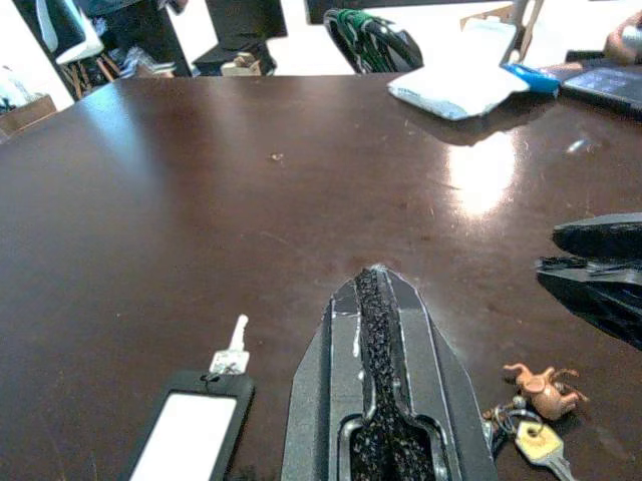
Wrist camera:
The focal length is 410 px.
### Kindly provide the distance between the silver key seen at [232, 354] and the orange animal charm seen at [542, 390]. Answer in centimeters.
Estimated: 19.6 cm.

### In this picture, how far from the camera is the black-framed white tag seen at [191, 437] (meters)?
That's 0.246 m.

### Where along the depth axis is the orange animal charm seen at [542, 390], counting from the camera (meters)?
Around 0.223 m.

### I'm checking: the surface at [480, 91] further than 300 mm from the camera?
Yes

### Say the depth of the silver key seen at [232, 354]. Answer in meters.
I'd say 0.291 m.

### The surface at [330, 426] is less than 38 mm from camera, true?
No

